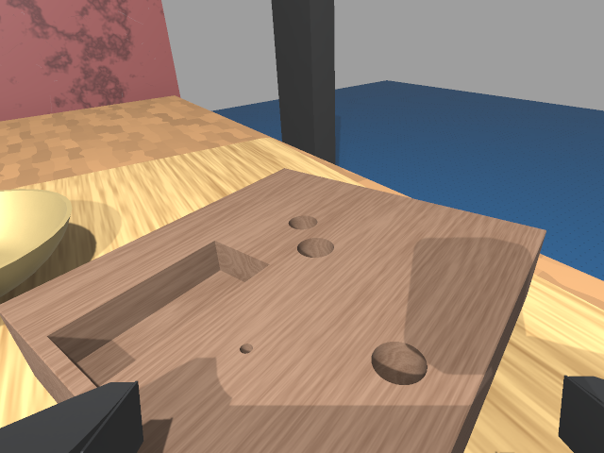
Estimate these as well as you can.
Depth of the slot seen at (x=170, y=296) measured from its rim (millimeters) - 19 mm
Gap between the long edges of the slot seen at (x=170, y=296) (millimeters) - 38 mm
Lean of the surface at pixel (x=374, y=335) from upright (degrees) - 90 deg
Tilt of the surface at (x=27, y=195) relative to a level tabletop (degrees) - 59 deg
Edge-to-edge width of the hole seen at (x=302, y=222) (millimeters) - 16 mm
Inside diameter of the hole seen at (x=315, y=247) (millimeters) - 18 mm
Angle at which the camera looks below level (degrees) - 29 deg
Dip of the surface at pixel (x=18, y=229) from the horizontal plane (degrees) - 39 deg
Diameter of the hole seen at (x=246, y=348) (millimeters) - 4 mm
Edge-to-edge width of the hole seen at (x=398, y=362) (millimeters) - 18 mm
